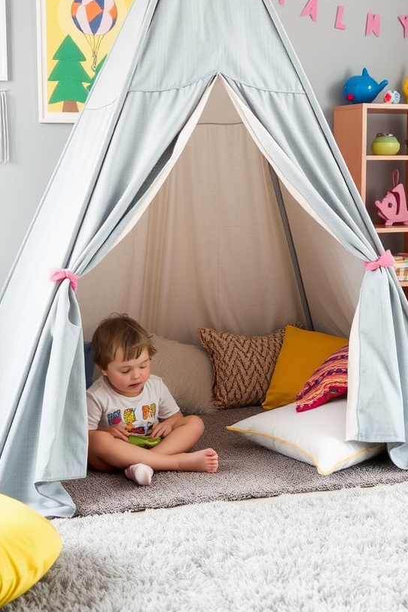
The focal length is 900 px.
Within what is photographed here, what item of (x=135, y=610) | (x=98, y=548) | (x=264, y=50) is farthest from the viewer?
(x=264, y=50)

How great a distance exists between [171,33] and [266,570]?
1.60 meters

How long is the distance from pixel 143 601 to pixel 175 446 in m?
0.99

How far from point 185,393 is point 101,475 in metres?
0.70

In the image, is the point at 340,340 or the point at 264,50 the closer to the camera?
the point at 264,50

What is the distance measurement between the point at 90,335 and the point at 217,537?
1.33 meters

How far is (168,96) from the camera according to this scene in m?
2.76

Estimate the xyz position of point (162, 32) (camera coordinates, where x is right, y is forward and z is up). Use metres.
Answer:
(-0.13, 2.75, 0.83)

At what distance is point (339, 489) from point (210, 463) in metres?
0.43

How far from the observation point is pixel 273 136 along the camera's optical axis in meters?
2.85

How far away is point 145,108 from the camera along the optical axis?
2747 millimetres

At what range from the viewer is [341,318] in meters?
3.55

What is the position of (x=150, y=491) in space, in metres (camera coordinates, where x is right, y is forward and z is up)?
(-0.16, 2.78, -0.57)

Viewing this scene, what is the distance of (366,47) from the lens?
4183 mm

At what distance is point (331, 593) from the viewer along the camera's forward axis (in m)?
2.08

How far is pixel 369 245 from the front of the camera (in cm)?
297

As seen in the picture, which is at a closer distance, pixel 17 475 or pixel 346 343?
pixel 17 475

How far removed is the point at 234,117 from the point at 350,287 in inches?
33.1

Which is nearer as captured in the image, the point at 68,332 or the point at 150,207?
the point at 68,332

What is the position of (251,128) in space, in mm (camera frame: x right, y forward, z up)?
(151, 2860, 560)

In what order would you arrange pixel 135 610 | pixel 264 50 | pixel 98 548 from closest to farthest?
pixel 135 610, pixel 98 548, pixel 264 50

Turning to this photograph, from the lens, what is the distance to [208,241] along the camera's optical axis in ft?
12.0

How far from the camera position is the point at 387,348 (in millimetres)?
2877
